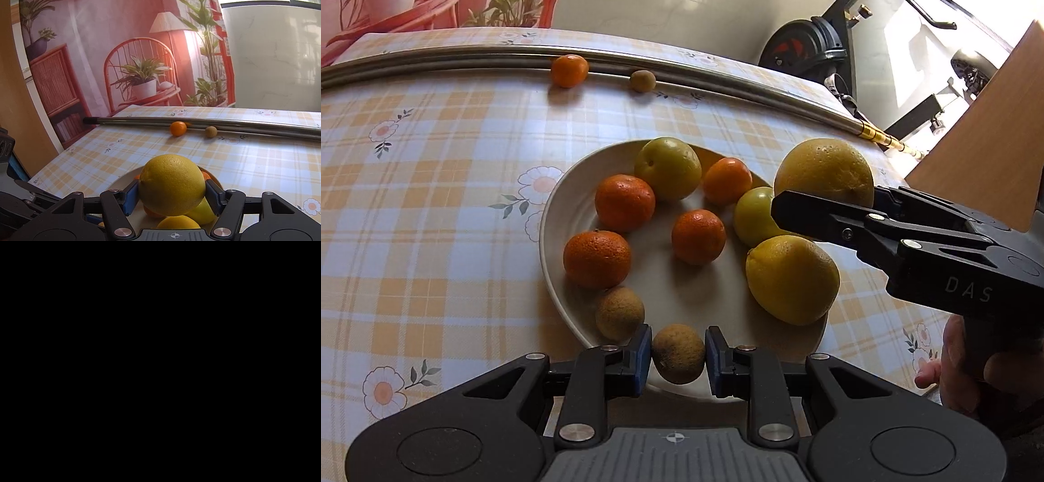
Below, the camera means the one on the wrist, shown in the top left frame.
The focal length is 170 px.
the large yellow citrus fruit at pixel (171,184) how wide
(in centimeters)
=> Approx. 4.8 cm.
